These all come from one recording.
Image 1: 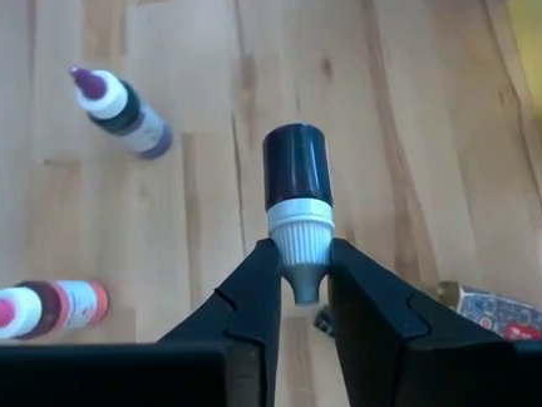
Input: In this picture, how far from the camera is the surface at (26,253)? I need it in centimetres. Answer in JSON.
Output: {"estimate_cm": 33.1}
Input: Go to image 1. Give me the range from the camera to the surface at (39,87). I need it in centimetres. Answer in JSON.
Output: {"estimate_cm": 35.9}
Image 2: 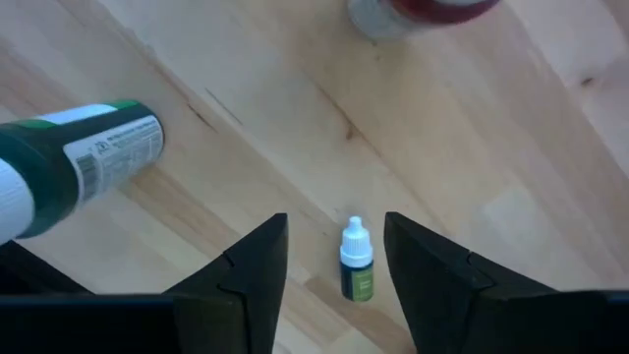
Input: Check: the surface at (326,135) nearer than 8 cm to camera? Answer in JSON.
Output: {"estimate": false}
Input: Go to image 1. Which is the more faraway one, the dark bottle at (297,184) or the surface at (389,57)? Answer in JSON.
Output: {"estimate": "surface at (389,57)"}
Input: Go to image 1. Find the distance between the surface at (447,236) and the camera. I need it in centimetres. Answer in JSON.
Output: {"estimate_cm": 30.9}
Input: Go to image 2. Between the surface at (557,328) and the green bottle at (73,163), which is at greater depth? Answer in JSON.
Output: {"estimate": "green bottle at (73,163)"}
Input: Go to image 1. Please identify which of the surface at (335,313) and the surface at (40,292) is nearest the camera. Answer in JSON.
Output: {"estimate": "surface at (335,313)"}
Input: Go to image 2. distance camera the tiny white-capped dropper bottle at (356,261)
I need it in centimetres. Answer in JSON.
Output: {"estimate_cm": 17.1}
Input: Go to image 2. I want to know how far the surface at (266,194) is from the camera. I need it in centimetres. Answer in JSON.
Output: {"estimate_cm": 17.6}
